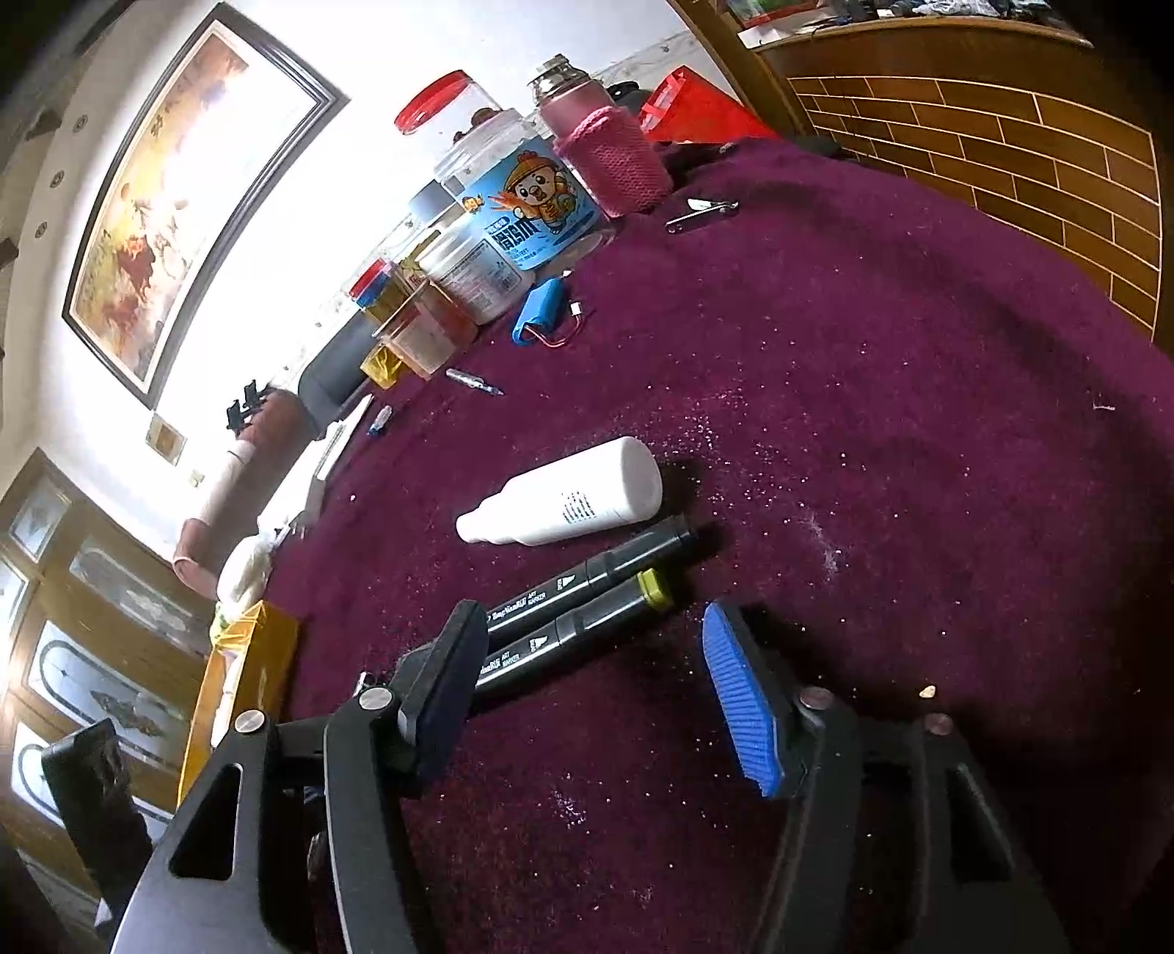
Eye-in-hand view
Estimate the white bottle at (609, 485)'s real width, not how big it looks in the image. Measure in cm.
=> 2.8 cm.
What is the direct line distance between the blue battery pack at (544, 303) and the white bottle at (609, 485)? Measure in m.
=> 0.231 m.
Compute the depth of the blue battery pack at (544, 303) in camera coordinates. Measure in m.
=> 0.321 m.
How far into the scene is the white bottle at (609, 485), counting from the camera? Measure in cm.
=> 14.5 cm.
